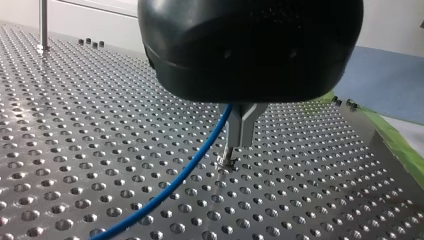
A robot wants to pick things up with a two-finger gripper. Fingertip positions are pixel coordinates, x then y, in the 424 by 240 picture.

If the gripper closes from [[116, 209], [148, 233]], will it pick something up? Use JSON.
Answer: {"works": false, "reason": "slips"}

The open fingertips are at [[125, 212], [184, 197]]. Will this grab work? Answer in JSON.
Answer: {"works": false, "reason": "slips"}

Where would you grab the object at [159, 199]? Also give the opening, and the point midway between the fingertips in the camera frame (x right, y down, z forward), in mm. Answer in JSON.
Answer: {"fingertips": [[181, 151], [225, 170]], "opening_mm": 39, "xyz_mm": [-10, 23, 231]}

